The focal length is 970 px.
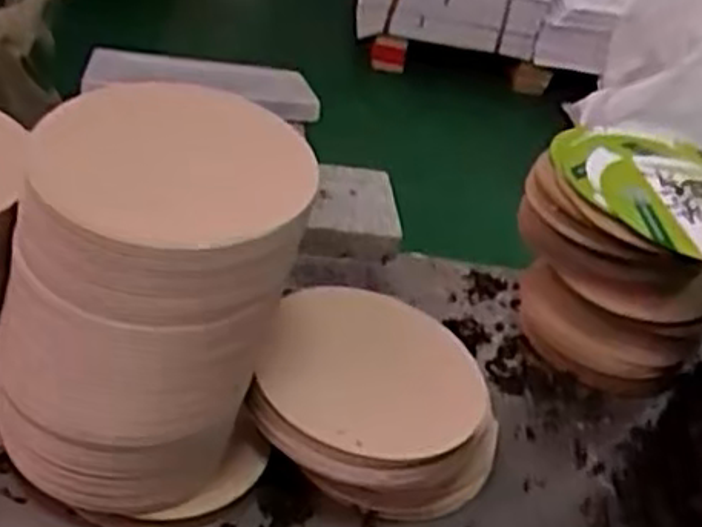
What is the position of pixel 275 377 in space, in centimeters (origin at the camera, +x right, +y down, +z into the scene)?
(-4.8, 7.2, 60.9)

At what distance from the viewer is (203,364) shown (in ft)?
1.698

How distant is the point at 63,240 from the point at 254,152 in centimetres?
12.2

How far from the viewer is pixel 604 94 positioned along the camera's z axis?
7.781 ft

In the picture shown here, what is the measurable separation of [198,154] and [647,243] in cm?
35.1

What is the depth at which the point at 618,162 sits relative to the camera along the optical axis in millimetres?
798

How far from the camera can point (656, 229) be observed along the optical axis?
2.357ft

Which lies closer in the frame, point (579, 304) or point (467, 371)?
point (467, 371)

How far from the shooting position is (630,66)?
96.42 inches

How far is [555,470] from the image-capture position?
2.382ft

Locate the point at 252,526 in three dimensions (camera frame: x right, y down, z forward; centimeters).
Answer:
(-6.5, 17.3, 62.7)

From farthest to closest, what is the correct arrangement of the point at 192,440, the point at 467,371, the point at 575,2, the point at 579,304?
1. the point at 575,2
2. the point at 579,304
3. the point at 467,371
4. the point at 192,440

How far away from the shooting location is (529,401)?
0.779 metres

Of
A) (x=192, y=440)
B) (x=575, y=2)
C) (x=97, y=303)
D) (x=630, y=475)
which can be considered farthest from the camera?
(x=575, y=2)

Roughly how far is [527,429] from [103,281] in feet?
1.311

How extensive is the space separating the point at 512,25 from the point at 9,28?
1261 mm

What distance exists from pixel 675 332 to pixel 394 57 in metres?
1.825

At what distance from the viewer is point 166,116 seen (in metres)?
0.548

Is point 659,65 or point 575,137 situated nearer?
point 575,137

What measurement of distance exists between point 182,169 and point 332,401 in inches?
6.71

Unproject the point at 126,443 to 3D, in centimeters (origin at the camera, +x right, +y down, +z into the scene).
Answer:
(-12.5, 10.1, 52.8)

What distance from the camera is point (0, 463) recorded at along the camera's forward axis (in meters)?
0.615

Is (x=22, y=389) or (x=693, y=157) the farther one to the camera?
(x=693, y=157)
